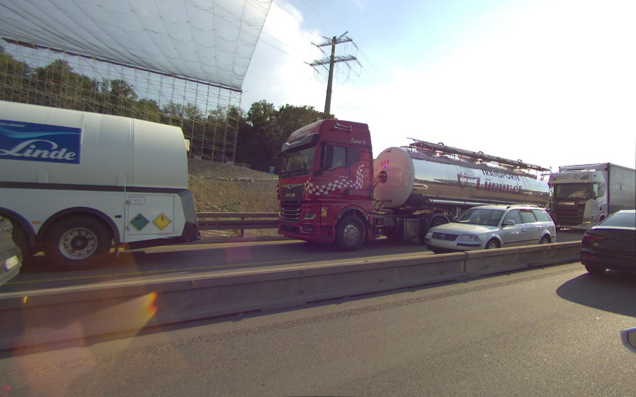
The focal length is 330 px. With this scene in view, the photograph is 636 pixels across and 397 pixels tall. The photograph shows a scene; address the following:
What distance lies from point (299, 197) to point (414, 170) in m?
4.53

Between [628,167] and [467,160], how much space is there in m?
16.4

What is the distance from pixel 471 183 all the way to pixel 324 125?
707cm

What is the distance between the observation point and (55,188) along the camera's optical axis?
617cm

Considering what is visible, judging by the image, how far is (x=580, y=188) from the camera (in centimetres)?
1891

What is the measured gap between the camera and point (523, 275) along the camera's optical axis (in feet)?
21.8

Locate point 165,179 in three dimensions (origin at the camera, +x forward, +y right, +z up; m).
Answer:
(7.35, -3.50, 0.46)

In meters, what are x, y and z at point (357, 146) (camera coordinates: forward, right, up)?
(9.89, 1.14, 1.58)

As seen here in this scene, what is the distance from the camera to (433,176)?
11782 mm

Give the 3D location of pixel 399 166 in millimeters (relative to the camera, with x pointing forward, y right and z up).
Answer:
(11341, 2748, 1135)

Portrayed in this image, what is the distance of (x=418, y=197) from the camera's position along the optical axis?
480 inches

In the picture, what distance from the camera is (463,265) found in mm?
6647

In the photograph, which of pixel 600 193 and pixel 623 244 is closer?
pixel 623 244

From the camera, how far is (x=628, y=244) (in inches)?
225

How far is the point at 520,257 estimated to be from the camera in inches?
309

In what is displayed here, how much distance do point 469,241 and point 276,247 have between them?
5182mm

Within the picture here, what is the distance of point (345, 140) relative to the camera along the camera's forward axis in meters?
9.60

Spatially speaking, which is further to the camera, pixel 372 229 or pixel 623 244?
pixel 372 229

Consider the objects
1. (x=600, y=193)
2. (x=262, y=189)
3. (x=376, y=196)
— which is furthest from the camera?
(x=262, y=189)

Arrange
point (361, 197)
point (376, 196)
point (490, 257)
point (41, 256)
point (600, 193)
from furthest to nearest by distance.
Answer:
point (600, 193), point (376, 196), point (361, 197), point (490, 257), point (41, 256)

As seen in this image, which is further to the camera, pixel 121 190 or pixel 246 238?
pixel 246 238

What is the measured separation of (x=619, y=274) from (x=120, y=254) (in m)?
10.2

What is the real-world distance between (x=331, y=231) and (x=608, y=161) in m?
20.2
